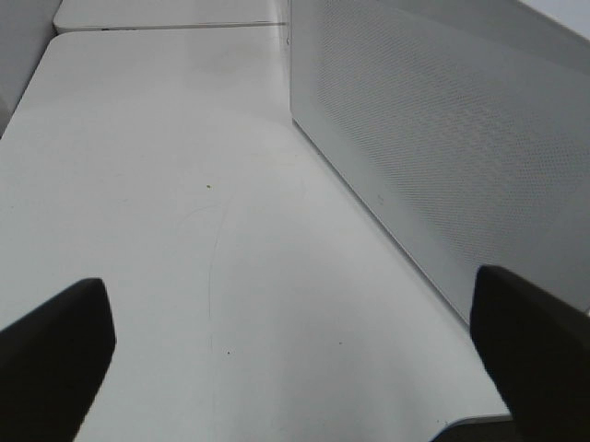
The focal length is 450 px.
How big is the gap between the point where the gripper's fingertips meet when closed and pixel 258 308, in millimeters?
286

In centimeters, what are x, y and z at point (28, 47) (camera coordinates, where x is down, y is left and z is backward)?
(-21.1, 36.4, -63.0)

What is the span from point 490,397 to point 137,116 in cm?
48.1

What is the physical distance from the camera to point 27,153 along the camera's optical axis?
52.8cm

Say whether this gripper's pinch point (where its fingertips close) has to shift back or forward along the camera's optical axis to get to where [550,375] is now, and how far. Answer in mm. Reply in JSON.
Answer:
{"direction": "back", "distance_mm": 30}

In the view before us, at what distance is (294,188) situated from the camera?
1.604 feet

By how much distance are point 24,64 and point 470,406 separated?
0.66 m

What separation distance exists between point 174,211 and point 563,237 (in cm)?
34.7

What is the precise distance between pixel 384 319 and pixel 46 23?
2.157ft

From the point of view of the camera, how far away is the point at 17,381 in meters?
0.08

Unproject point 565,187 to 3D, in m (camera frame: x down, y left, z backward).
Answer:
(-0.007, -0.143, -0.242)

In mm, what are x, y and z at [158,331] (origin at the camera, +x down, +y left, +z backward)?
(110, 114, -385)

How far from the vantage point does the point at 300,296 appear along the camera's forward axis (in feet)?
1.33

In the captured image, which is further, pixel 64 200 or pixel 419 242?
pixel 64 200

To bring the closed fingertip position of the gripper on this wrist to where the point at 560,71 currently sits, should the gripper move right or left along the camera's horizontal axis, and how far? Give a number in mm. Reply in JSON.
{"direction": "right", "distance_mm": 128}

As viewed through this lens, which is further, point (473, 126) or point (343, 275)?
point (343, 275)

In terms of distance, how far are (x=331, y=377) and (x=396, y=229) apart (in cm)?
14.7

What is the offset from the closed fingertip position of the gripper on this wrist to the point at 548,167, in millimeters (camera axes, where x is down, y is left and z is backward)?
(-50, -137, -126)

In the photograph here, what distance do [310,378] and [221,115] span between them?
1.113 ft

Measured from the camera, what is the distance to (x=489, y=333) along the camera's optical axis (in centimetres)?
11.3

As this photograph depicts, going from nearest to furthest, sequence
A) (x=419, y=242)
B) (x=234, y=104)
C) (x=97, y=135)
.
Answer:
1. (x=419, y=242)
2. (x=97, y=135)
3. (x=234, y=104)

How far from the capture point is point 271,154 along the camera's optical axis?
52.3cm

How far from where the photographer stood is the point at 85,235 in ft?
1.48

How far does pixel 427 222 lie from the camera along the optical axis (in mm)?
372

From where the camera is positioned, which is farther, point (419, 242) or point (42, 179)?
point (42, 179)

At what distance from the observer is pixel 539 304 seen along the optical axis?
0.10 metres

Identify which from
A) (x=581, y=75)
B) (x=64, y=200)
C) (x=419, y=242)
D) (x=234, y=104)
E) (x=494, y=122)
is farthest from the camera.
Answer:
(x=234, y=104)
